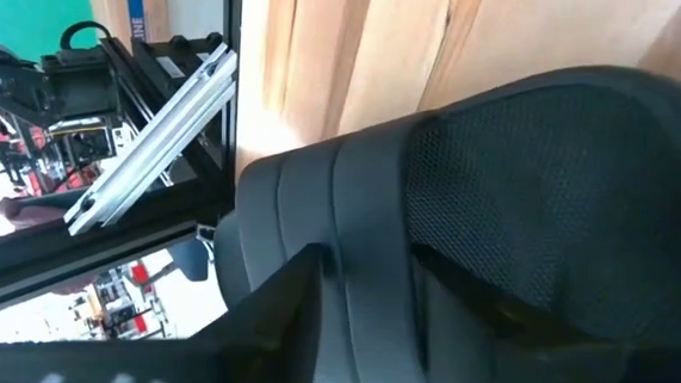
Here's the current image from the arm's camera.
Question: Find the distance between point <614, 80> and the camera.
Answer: Approximately 88 mm

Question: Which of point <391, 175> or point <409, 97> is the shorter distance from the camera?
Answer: Point <391, 175>

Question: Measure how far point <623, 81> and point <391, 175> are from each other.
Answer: Approximately 56 mm

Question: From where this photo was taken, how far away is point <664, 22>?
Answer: Approximately 88 mm

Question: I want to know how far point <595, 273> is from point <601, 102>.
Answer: Approximately 39 mm

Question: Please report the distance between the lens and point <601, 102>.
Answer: Approximately 88 mm

